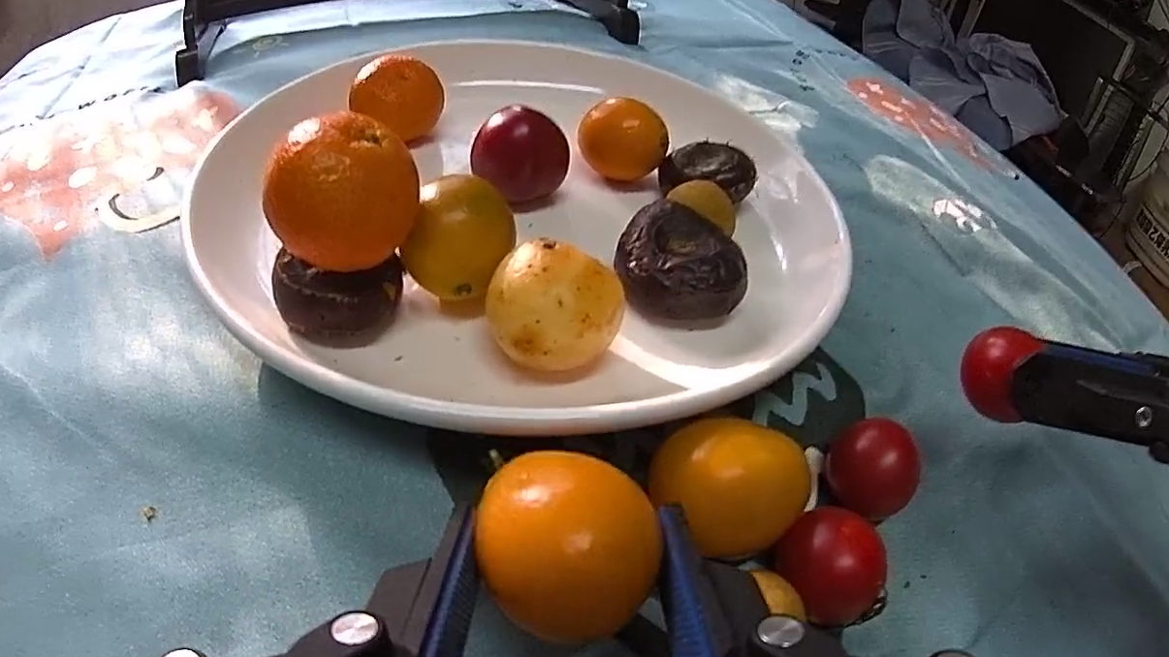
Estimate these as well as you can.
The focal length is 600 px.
Relative to the orange at column 567, row 536, how far left/right, up/down and forward/back is the dark fruit at column 680, row 268, using the camera's directions?
(1) right 3.7cm, down 6.0cm, forward 8.7cm (2) right 3.7cm, up 6.0cm, forward 8.7cm (3) left 3.7cm, up 6.0cm, forward 8.7cm (4) left 3.7cm, down 6.0cm, forward 8.7cm
Answer:
(2) right 3.7cm, up 6.0cm, forward 8.7cm
Toward which side of the frame must the dark fruit at column 680, row 268 be moved to get to the white plate at column 438, row 369? Choose left or right.
(1) left (2) right
Answer:
(1) left
Does the orange at column 567, row 536 span less than 2cm in width?
(1) No (2) Yes
Answer:
(1) No
Image-space vertical direction needed to move the dark fruit at column 680, row 268 onto the white plate at column 438, row 369: up or down?
(1) down (2) up
Answer:
(1) down
In the robot's view, is the dark fruit at column 680, row 268 narrower than 2cm?
(1) No (2) Yes
Answer:
(1) No
